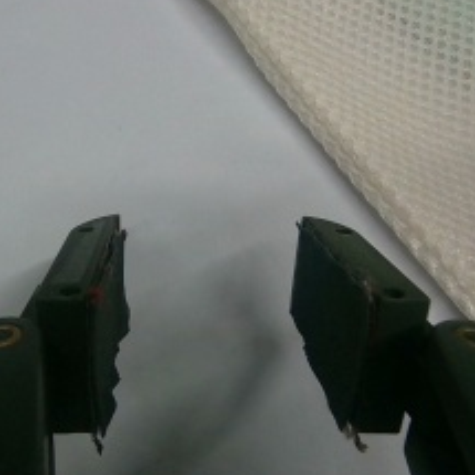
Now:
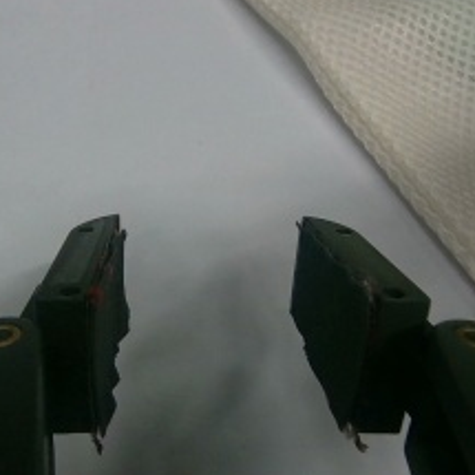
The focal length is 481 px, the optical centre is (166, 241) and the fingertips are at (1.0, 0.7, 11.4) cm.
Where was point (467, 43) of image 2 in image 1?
out of view
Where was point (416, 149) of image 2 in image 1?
[366, 130]
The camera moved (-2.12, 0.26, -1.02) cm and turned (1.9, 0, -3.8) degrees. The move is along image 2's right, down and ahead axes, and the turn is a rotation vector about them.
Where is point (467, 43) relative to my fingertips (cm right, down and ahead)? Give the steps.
Same point in image 1: out of view, so can't triangulate
Depth ≈ 17.5 cm
Right of the camera ≈ 11.1 cm
Down from the camera ≈ -7.3 cm
Offset = (right, down, depth) - fingertips = (11.1, -7.3, 17.5) - (1.0, 0.7, 11.4) = (10.1, -8.0, 6.1) cm
Between the fingers? no
